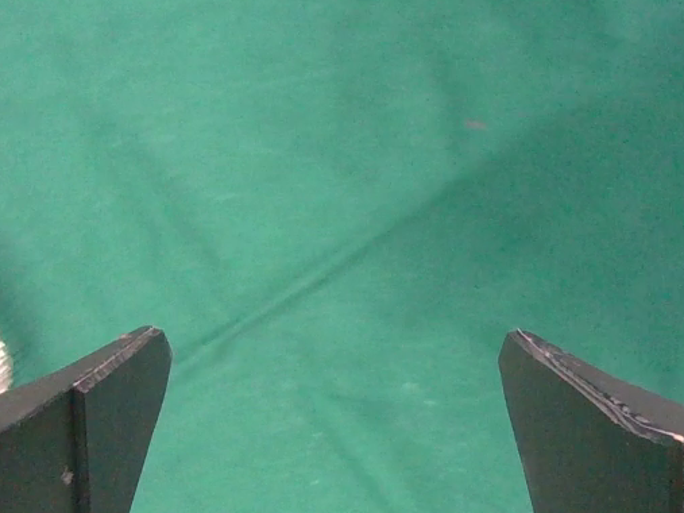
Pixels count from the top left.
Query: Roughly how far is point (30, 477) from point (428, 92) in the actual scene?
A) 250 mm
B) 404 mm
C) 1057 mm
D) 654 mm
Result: A
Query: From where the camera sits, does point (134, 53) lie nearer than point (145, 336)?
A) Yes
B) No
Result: B
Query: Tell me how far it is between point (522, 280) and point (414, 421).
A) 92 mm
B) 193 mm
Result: A
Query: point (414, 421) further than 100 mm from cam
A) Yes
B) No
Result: A
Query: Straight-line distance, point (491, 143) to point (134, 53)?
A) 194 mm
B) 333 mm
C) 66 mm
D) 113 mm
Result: A
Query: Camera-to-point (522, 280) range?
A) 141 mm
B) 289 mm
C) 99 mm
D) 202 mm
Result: B
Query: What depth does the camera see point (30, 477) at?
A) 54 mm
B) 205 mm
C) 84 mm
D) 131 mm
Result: C
